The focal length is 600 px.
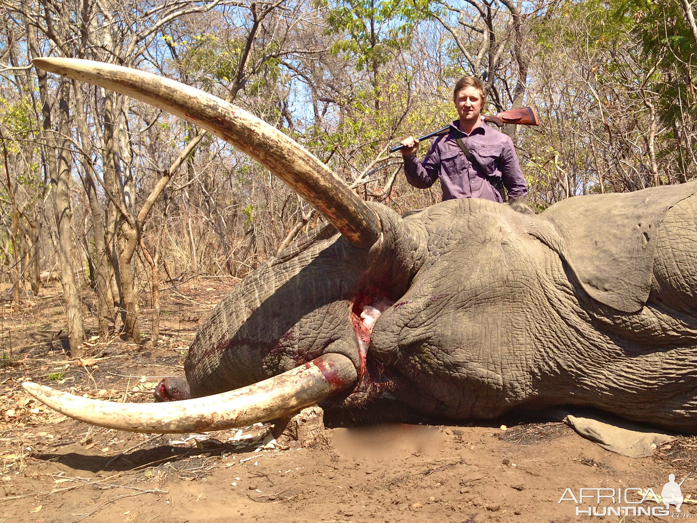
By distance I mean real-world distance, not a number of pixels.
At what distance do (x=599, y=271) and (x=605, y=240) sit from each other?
18 cm

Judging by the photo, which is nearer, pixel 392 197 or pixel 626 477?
pixel 626 477

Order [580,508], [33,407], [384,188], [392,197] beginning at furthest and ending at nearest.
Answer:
[392,197]
[384,188]
[33,407]
[580,508]

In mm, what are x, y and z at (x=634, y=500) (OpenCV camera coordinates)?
(1122, 936, 2342)

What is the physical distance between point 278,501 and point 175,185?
22.3 ft

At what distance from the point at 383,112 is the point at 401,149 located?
682 cm

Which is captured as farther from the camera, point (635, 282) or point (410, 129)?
point (410, 129)

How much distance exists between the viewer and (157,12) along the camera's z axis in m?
6.23

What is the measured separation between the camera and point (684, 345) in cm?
278

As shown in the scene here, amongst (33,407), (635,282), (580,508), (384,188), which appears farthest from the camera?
(384,188)

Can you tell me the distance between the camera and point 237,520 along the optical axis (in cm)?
251

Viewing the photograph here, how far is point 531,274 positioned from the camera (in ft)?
9.80

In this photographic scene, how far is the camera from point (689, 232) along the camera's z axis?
2.76 m

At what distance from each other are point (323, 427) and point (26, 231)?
26.0ft

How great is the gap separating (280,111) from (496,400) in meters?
12.1

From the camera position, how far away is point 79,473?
3125mm

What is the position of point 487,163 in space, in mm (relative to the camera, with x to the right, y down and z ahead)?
(968, -687, 4172)

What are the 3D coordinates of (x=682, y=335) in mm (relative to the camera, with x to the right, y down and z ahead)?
(1539, 340, 2752)

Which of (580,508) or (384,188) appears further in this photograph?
(384,188)

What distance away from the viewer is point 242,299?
335cm

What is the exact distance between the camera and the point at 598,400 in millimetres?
2916

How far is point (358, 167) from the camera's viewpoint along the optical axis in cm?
1042

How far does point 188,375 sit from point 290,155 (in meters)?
1.58
